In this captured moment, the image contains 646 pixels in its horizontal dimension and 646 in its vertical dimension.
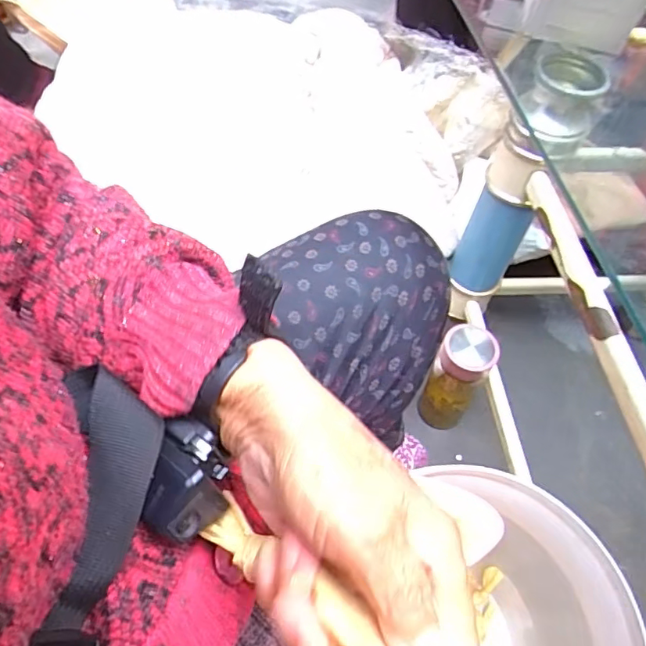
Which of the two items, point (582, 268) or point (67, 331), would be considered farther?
point (582, 268)

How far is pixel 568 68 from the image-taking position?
1.829 ft

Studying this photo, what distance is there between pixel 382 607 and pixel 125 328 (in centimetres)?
15.3

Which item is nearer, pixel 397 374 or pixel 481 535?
pixel 397 374

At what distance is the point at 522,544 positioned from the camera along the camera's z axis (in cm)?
56.2

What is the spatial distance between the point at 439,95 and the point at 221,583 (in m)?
0.806

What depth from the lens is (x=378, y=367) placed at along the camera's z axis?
38.5 centimetres

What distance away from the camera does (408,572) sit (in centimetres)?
18.2

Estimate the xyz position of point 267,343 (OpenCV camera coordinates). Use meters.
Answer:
(-0.025, 0.009, 0.233)

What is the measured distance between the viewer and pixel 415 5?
99.7cm

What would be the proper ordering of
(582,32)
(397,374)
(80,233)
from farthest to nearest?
1. (582,32)
2. (397,374)
3. (80,233)

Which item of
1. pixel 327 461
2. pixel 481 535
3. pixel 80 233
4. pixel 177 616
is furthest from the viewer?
pixel 481 535

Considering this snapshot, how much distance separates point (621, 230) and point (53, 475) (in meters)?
0.914

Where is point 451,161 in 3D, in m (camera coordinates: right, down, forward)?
(0.204, -0.256, 0.840)

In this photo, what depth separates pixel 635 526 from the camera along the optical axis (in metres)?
0.716

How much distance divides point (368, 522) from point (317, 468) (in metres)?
0.025

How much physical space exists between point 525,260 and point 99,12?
2.998 ft

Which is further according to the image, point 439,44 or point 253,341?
point 439,44

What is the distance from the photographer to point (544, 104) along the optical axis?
541 millimetres

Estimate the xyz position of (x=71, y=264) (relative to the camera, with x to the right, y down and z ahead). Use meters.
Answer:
(-0.118, -0.027, 0.248)

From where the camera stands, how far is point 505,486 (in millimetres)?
498

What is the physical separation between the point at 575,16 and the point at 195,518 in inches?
22.12

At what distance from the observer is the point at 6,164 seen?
22.7 cm
